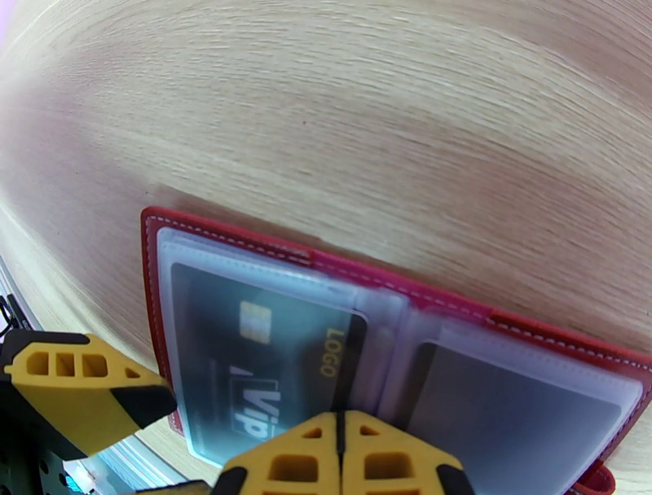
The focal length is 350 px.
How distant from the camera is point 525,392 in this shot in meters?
0.066

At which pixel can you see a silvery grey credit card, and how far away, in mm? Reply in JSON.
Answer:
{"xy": [261, 358], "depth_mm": 89}

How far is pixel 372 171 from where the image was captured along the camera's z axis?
0.238 ft

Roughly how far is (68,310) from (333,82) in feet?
0.681

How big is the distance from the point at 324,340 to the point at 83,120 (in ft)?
0.457

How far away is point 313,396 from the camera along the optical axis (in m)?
0.088

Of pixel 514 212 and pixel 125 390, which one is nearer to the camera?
pixel 514 212

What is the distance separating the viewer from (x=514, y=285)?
6.7 cm

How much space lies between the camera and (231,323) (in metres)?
0.088

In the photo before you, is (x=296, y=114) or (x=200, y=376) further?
(x=200, y=376)

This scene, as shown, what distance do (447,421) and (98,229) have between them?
0.149 metres

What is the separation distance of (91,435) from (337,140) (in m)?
0.137

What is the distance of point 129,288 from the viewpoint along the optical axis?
0.120 meters

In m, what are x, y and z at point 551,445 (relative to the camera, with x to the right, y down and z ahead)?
(0.057, 0.051, 0.066)

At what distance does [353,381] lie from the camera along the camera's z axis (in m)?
0.083

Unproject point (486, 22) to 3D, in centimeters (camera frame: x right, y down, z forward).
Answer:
(3.1, -4.9, 5.3)

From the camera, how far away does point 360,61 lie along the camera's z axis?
0.066m

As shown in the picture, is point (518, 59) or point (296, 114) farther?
point (296, 114)
